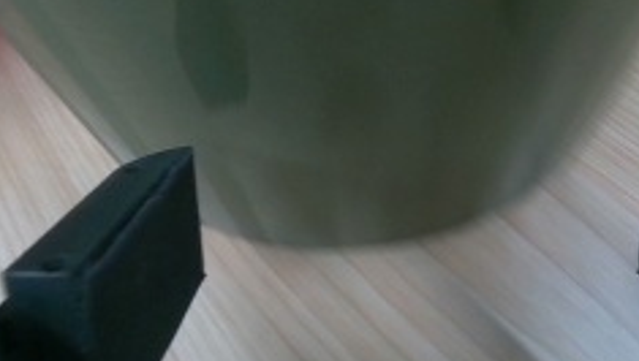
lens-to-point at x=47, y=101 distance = 176 mm
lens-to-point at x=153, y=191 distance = 79 mm
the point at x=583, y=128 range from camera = 146 mm
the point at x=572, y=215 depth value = 141 mm
